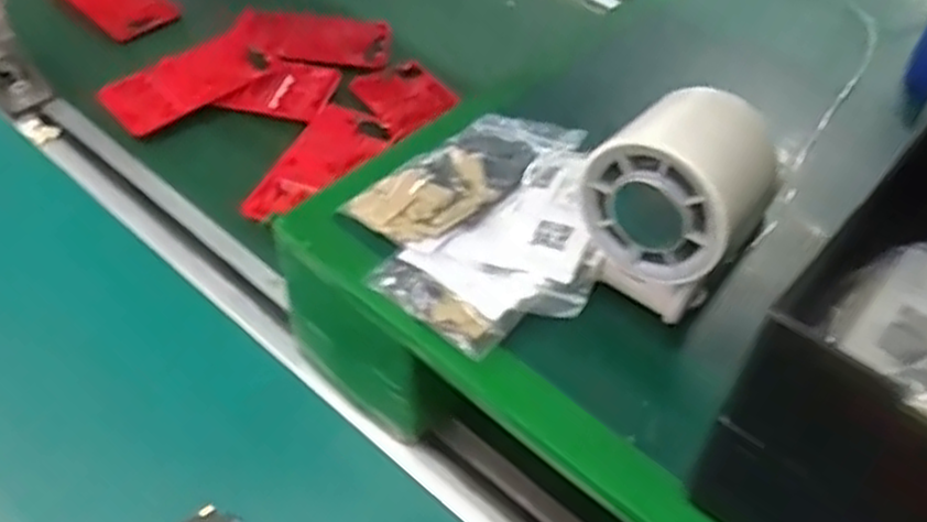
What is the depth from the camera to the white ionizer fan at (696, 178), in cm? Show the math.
Opposite edges: (742, 98), (604, 283)
True span across the view ≈ 9.4 cm
Span in the image = √((742 − 604)² + (283 − 98)²) = 231 px
Focal length ≈ 840 px
Depth = focal length × true span ÷ span in the image = 840 × 9.4 ÷ 231 = 34.2 cm
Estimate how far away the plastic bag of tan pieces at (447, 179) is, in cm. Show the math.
Opposite edges: (339, 210), (586, 133)
True span across the view ≈ 12.8 cm
Span in the image = √((586 − 339)² + (210 − 133)²) = 259 px
Depth = focal length × true span ÷ span in the image = 840 × 12.8 ÷ 259 = 41.5 cm
